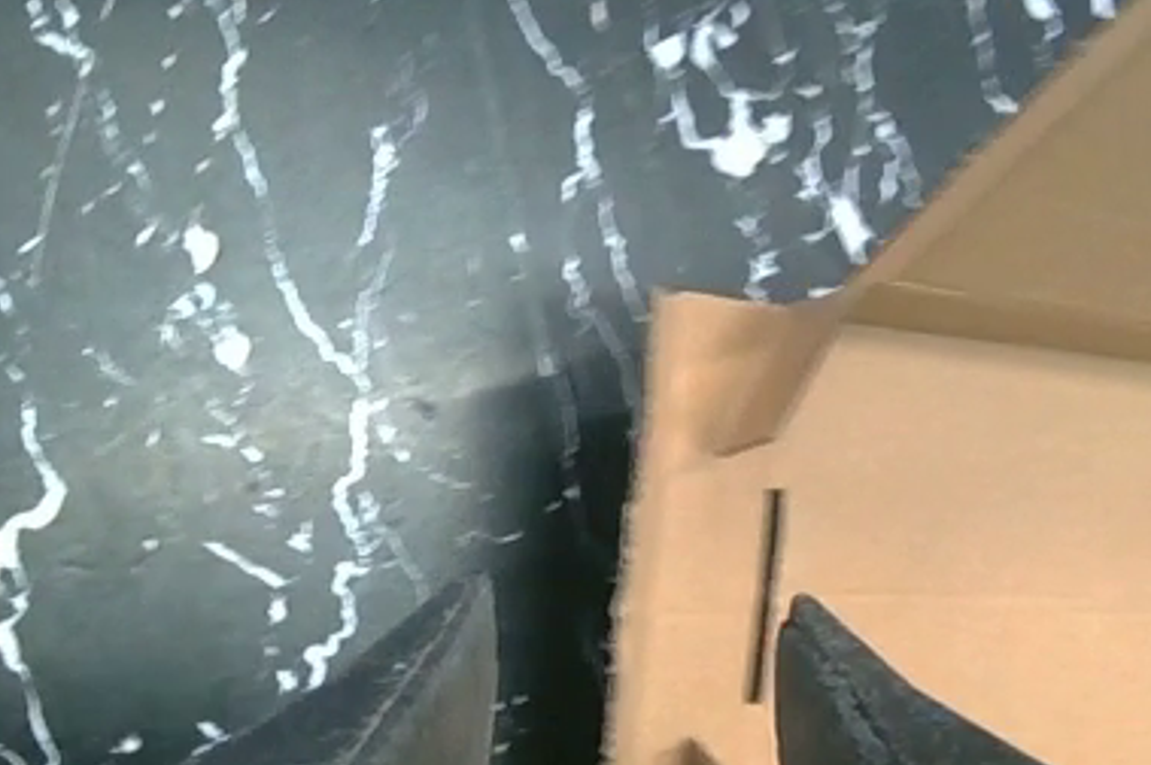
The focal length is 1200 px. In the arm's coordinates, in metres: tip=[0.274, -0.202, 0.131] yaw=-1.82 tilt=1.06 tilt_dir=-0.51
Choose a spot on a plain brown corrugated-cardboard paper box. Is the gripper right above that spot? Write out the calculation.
Plain brown corrugated-cardboard paper box: at (1106, 456)
Going straight down, the gripper lands at: (403, 620)
Gap right in the image ≈ 0.175 m
Gap up in the image ≈ 0.043 m
Image right, in the arm's axes = (cos(yaw), sin(yaw)) = (cos(-1.82), sin(-1.82)) = (-0.247, -0.969)
Image up, in the arm's axes = (-sin(yaw), cos(yaw)) = (0.969, -0.247)
Move = gap right · image right + gap up · image up = 0.175 · (-0.247, -0.969) + 0.043 · (0.969, -0.247) = (-0.002, -0.180) m
Goal = tip + move = (0.274, -0.202) + (-0.002, -0.180) = (0.272, -0.382) m
Length of the move = √((-0.002)² + (-0.180)²) = 0.180 m
Lined up (within 0.02 m)? 0.180 ≥ 0.02, so no
